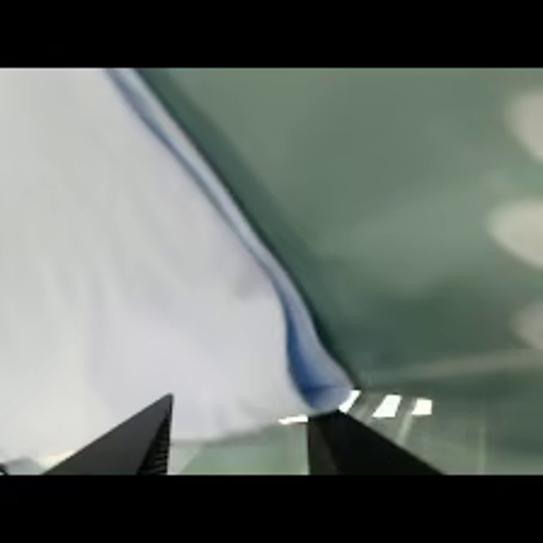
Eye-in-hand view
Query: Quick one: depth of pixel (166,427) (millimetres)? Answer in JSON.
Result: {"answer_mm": 175}
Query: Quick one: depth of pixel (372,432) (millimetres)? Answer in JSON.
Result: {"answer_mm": 158}
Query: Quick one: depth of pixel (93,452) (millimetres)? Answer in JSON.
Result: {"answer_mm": 142}
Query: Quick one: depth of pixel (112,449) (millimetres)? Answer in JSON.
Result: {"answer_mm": 143}
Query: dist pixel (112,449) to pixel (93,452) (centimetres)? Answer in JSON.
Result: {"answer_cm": 0.5}
